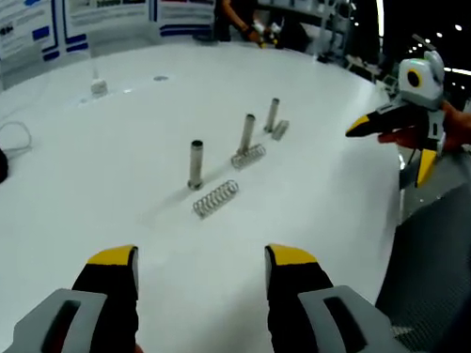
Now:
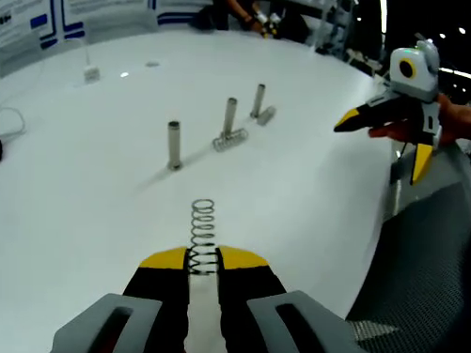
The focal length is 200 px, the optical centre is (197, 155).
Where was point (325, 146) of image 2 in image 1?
[338, 155]
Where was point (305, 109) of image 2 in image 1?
[315, 121]
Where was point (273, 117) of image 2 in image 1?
[286, 131]
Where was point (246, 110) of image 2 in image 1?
[261, 125]
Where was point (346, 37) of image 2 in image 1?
[345, 43]
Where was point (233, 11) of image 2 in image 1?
[232, 22]
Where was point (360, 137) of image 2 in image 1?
[370, 143]
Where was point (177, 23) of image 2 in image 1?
[179, 35]
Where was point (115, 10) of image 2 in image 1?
[117, 23]
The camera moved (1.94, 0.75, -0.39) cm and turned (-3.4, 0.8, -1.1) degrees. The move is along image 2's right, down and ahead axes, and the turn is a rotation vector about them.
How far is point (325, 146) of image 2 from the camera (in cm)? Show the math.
Match in image 1: (338, 155)
Lens distortion: too large to triangulate
Estimated depth ≈ 27.8 cm
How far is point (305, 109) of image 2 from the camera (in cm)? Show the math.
Match in image 1: (315, 121)
Lens distortion: too large to triangulate
Estimated depth ≈ 36.8 cm
